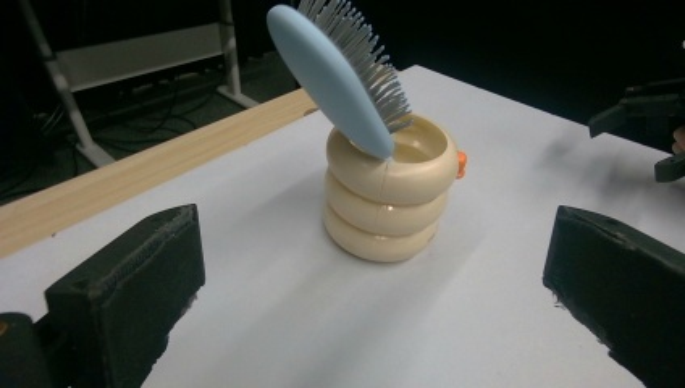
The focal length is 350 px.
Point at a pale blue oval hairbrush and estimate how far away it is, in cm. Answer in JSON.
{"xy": [323, 39], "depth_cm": 16.2}
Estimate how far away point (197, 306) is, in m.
0.254
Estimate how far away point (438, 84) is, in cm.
59.0
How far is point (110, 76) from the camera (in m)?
1.400
